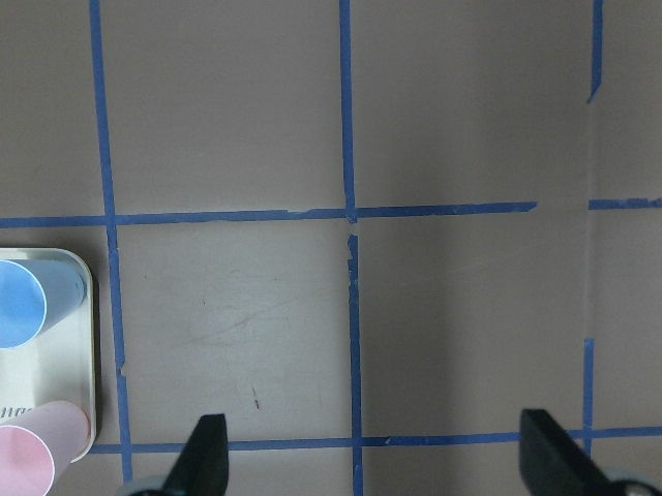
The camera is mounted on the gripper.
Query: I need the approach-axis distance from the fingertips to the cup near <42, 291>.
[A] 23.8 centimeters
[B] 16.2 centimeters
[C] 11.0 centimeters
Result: [A]
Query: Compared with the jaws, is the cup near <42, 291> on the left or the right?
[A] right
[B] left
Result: [B]
